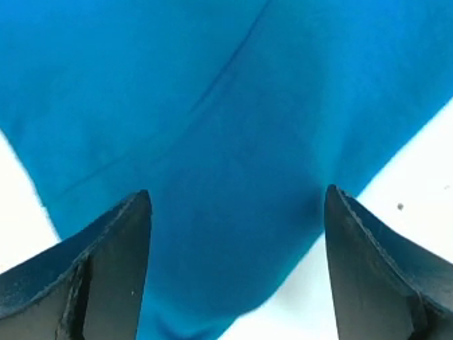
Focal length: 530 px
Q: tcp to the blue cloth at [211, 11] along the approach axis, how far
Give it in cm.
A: Around 4.7cm to go.
